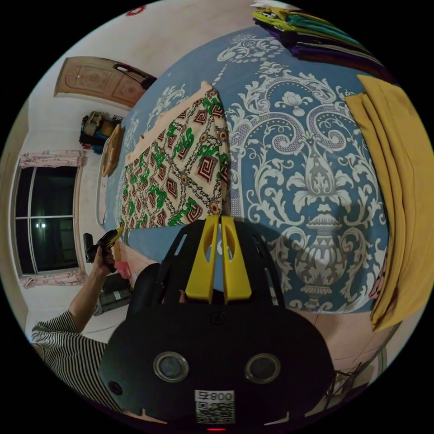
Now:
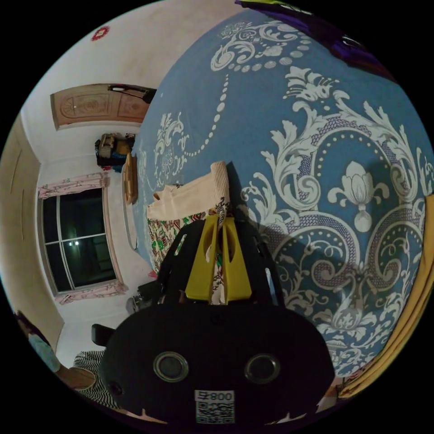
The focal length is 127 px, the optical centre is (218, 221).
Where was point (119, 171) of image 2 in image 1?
[98, 151]
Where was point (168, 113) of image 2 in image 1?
[173, 86]
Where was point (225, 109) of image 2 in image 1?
[220, 79]
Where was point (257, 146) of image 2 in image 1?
[235, 93]
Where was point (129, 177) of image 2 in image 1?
[114, 145]
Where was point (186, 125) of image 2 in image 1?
[187, 90]
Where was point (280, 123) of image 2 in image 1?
[250, 83]
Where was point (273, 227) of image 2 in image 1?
[242, 127]
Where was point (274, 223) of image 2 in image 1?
[242, 125]
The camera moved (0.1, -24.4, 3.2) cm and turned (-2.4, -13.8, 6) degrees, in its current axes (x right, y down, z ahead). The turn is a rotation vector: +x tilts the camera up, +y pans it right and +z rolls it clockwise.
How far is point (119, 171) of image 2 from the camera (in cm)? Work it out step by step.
Same point in image 1: (98, 151)
Lens distortion: too large to triangulate
Estimated depth: about 318.2 cm
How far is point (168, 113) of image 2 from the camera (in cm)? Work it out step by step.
Same point in image 1: (173, 86)
Lens distortion: too large to triangulate
Estimated depth: about 41.2 cm
